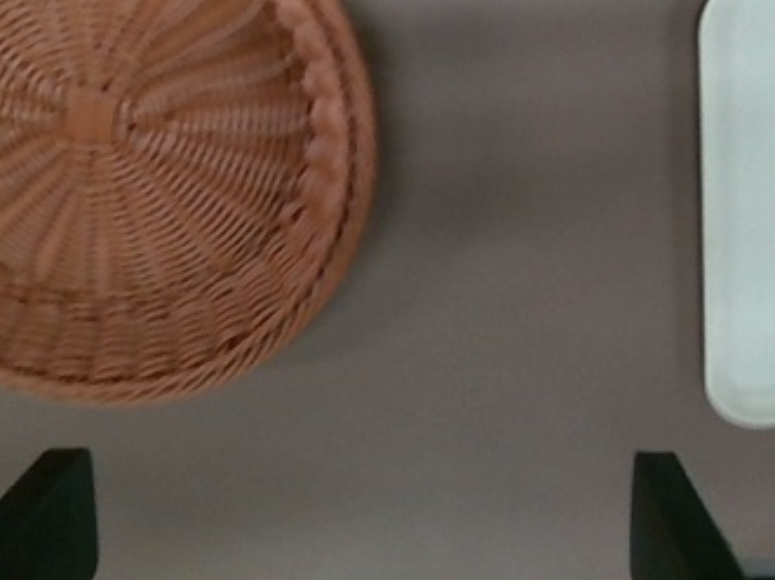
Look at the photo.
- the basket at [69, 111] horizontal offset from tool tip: left: 177 millimeters
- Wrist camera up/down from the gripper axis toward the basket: up
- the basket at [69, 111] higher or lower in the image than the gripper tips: higher
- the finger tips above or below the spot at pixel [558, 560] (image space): above
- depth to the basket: 471 millimeters
